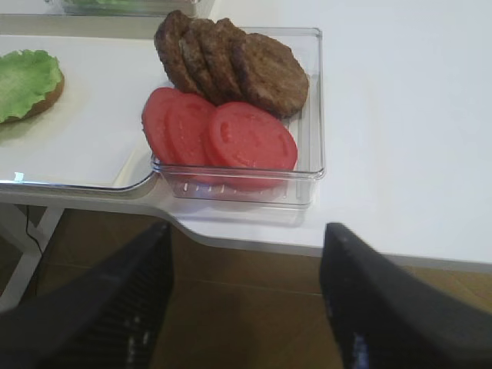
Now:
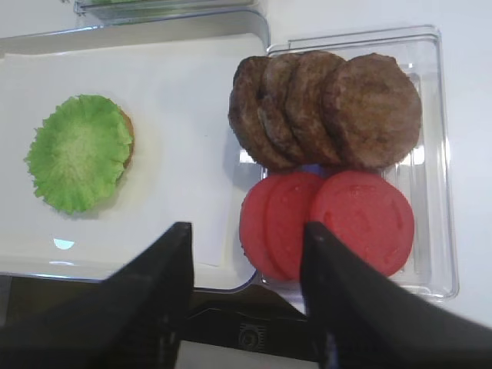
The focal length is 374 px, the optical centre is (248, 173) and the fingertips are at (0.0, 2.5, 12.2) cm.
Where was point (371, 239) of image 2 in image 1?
[260, 152]
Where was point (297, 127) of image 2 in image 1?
[208, 53]
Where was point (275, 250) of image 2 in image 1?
[174, 137]
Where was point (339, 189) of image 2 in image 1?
[237, 112]
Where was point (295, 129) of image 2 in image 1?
[207, 55]
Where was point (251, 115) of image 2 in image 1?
[173, 39]
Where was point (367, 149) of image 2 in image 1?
[263, 87]
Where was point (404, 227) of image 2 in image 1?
[289, 154]
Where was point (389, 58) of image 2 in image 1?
[286, 46]
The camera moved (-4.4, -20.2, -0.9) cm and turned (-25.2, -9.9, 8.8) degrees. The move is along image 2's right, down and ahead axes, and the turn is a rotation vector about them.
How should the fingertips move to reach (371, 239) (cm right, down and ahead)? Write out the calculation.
Match in image 1: (260, 152)
Lens distortion: small
With the camera's turn undone = (260, 152) rotated by (25.2, 9.9, -8.8) degrees = (315, -39)
Parallax in y = -39 - 239 = -278 px
Pixels from centre = -39 - 173 = -212 px
Depth = (focal length · move down - pixels from centre · move ahead) / parallax = (374 · (-20.2) - (-212) · (-0.9)) / (-278) = (-7554.8 - 190.8) / (-278) = -7745.6 / (-278) = 27.9 cm
Right of the camera = (x - centre x) · depth / focal length = (371 - 248) · 27.9 / 374 = 9.2 cm
Down from the camera = (y - centre y) · depth / focal length = (239 - 173) · 27.9 / 374 = 4.9 cm
From the fingertips = (right, down, depth) - fingertips = (9.2, 4.9, 27.9) - (0.0, 2.5, 12.2) = (9.2, 2.4, 15.7) cm
Is that point where the fingertips would close? no
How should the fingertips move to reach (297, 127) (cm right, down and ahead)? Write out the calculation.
Match in image 1: (208, 53)
Lens distortion: small
With the camera's turn undone = (208, 53) rotated by (25.2, 9.9, -8.8) degrees = (233, -167)
Parallax in y = -167 - 127 = -294 px
Pixels from centre = -167 - 173 = -340 px
Depth = (focal length · move down - pixels from centre · move ahead) / parallax = (374 · (-20.2) - (-340) · (-0.9)) / (-294) = (-7554.8 - 306) / (-294) = -7860.8 / (-294) = 26.7 cm
Right of the camera = (x - centre x) · depth / focal length = (297 - 248) · 26.7 / 374 = 3.5 cm
Down from the camera = (y - centre y) · depth / focal length = (127 - 173) · 26.7 / 374 = -3.3 cm
From the fingertips = (right, down, depth) - fingertips = (3.5, -3.3, 26.7) - (0.0, 2.5, 12.2) = (3.5, -5.8, 14.5) cm
Is that point where the fingertips would close? no
